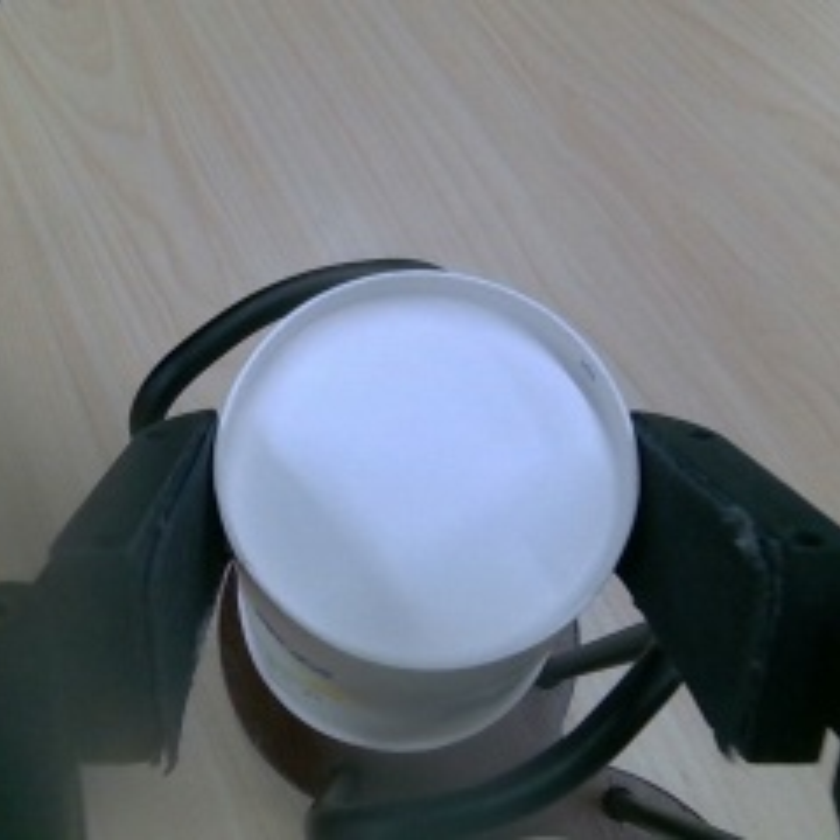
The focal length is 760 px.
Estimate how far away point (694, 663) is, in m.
0.082
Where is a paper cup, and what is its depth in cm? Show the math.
Location: (425, 481)
Edge pixels: (234, 544), (636, 467)
Apparent size = sqrt((636 - 234)^2 + (544 - 467)^2) = 409 px
Actual size ≈ 4.7 cm
Distance from the camera = focal length * actual size / apparent size = 760 * 4.7 / 409 = 8.7 cm
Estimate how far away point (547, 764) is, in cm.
10.5
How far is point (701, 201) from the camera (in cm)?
29.2
